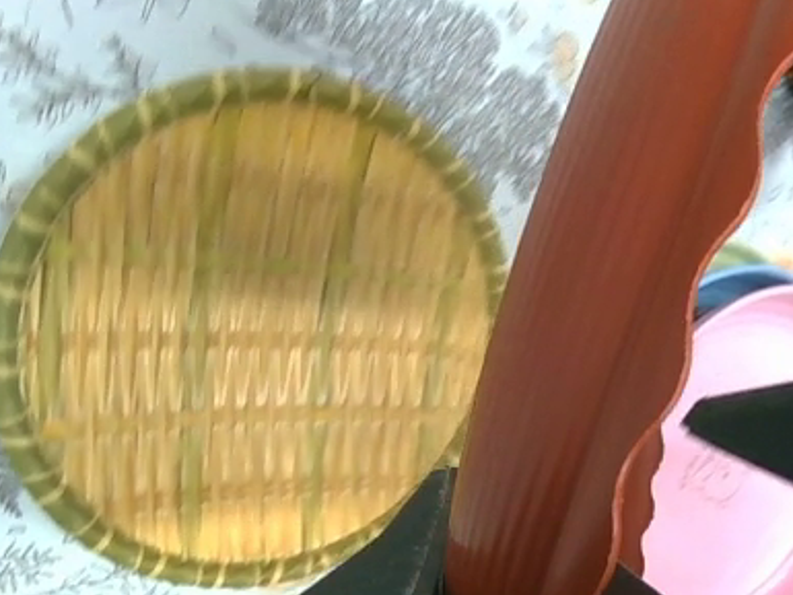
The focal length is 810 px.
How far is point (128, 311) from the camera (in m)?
0.248
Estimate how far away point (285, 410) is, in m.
0.291
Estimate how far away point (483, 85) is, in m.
0.305
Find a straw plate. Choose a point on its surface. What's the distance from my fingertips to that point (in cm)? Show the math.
Where the fingertips would meet: pixel (493, 494), depth ≈ 14.9 cm
Straw plate: pixel (244, 291), depth ≈ 26.9 cm
Ahead = object depth − fingertip depth = 26.9 − 14.9 = 12.0 cm
Right of the fingertips ≈ -8.4 cm
Down from the fingertips ≈ -5.3 cm
Total distance = √(ahead² + right² + down²) = √(12.0² + (-8.4)² + (-5.3)²) = 15.6 cm
